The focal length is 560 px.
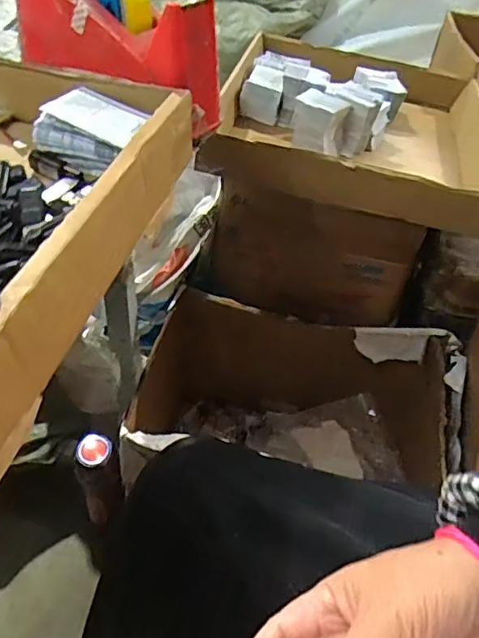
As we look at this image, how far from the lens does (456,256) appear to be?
0.865m

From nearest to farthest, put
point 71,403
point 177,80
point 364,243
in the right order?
point 177,80
point 364,243
point 71,403

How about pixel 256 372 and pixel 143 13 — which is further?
pixel 256 372

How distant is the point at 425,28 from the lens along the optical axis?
1.265 metres

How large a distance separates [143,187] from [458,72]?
0.751 m

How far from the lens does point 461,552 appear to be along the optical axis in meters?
0.270

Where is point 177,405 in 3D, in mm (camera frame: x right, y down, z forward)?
(-116, 161, 1049)

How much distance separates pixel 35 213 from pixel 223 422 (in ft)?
2.459

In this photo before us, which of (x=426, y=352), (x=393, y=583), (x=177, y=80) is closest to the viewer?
(x=393, y=583)

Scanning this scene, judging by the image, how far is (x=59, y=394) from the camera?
964 millimetres

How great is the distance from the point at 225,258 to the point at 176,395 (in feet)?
0.987

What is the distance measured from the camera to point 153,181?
1.210 feet

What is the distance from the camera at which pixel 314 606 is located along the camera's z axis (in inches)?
11.00

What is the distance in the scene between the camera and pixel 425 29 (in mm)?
1270

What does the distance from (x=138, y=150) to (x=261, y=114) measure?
0.490m

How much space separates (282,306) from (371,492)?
1.598ft

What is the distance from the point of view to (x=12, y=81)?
0.420 meters

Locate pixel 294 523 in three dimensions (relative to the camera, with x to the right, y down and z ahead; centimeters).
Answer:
(4.0, 14.9, 41.5)

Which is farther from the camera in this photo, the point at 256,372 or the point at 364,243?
the point at 256,372

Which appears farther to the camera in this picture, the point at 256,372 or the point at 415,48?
the point at 415,48

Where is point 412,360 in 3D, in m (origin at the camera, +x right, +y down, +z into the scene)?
(0.268, 0.064, 0.867)

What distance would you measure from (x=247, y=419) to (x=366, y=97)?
56.3cm

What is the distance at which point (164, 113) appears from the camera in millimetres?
375
